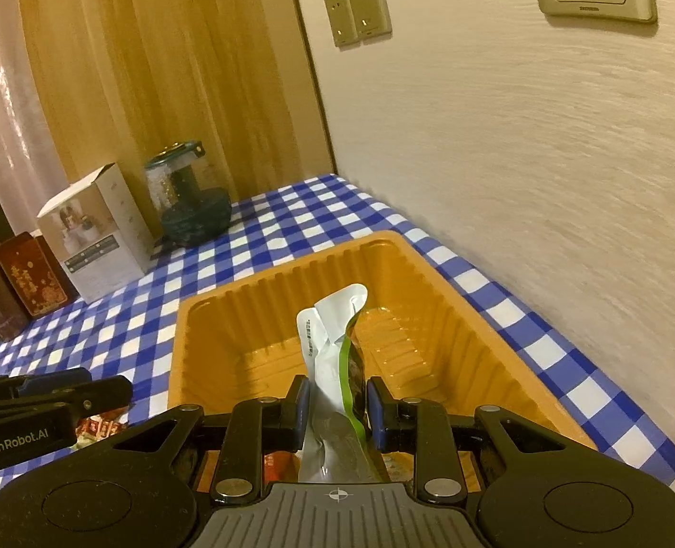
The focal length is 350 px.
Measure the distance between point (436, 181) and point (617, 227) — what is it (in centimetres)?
23.0

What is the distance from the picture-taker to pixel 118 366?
0.352 metres

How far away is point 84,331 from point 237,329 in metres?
0.315

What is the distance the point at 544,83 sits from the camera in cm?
19.0

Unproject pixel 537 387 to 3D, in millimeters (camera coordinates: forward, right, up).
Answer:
(160, 106, -58)

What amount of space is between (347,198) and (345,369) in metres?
0.474

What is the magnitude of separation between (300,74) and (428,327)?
550 mm

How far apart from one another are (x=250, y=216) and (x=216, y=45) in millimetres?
329

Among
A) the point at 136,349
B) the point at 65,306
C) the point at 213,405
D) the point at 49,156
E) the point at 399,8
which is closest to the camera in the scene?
the point at 213,405

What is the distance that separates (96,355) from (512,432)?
47.5 cm

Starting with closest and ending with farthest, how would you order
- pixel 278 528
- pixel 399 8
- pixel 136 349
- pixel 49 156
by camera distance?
1. pixel 278 528
2. pixel 399 8
3. pixel 136 349
4. pixel 49 156

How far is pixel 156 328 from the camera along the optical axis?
0.399m

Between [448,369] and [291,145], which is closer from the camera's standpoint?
[448,369]

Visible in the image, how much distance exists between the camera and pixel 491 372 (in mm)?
191

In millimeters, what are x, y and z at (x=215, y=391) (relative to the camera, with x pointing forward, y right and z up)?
(255, -95, -90)

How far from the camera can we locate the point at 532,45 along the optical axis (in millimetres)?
181

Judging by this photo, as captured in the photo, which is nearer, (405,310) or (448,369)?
(448,369)

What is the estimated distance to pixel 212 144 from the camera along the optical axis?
0.602 m

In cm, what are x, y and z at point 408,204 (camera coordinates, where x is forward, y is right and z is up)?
(47.4, 9.6, 9.6)

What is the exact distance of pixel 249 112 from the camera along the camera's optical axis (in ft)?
1.960

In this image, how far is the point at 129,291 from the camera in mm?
496

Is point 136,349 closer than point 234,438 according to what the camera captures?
No

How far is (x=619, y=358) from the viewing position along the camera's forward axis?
0.656ft
